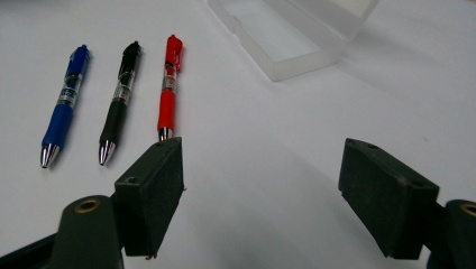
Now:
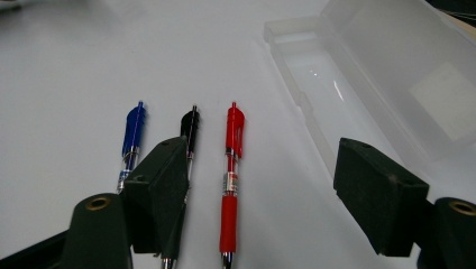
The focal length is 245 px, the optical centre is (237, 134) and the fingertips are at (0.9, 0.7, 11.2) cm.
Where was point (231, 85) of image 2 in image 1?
[171, 28]
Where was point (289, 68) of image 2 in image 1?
[223, 7]
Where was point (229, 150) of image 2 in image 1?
[168, 62]
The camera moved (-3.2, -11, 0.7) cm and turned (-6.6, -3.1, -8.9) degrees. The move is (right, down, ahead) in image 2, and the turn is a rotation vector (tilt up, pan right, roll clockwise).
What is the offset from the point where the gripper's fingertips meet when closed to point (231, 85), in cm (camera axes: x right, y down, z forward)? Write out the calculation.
Same point in image 1: (171, 28)
Lens distortion: small
Without the rotation = (171, 28) rotated by (6.6, 3.1, 8.9) degrees = (202, -14)
Shift in y = -14 − 85 = -99 px
Pixels from centre = -14 − 134 = -148 px
Depth = (focal length × move down − pixels from centre × move ahead) ÷ shift = (245 × (-11) − (-148) × 0.7) ÷ (-99) = (-2695 − (-103.6)) ÷ (-99) = -2591.4 ÷ (-99) = 26.2 cm
Right of the camera = (x − centre x) × depth ÷ focal length = (231 − 237) × 26.2 ÷ 245 = -0.6 cm
Down from the camera = (y − centre y) × depth ÷ focal length = (85 − 134) × 26.2 ÷ 245 = -5.2 cm
Offset = (right, down, depth) − fingertips = (-0.6, -5.2, 26.2) − (0.9, 0.7, 11.2) = (-1.5, -5.9, 15.0) cm
Would the fingertips close on that exact spot? no
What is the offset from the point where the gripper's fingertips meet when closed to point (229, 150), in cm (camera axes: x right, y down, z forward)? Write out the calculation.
Same point in image 1: (168, 62)
Lens distortion: small
Without the rotation = (168, 62) rotated by (6.6, 3.1, 8.9) degrees = (194, 22)
Shift in y = 22 − 150 = -128 px
Pixels from centre = 22 − 134 = -112 px
Depth = (focal length × move down − pixels from centre × move ahead) ÷ shift = (245 × (-11) − (-112) × 0.7) ÷ (-128) = (-2695 − (-78.4)) ÷ (-128) = -2616.6 ÷ (-128) = 20.4 cm
Right of the camera = (x − centre x) × depth ÷ focal length = (229 − 237) × 20.4 ÷ 245 = -0.7 cm
Down from the camera = (y − centre y) × depth ÷ focal length = (150 − 134) × 20.4 ÷ 245 = 1.3 cm
Offset = (right, down, depth) − fingertips = (-0.7, 1.3, 20.4) − (0.9, 0.7, 11.2) = (-1.6, 0.6, 9.2) cm
Would the fingertips close on that exact spot? no
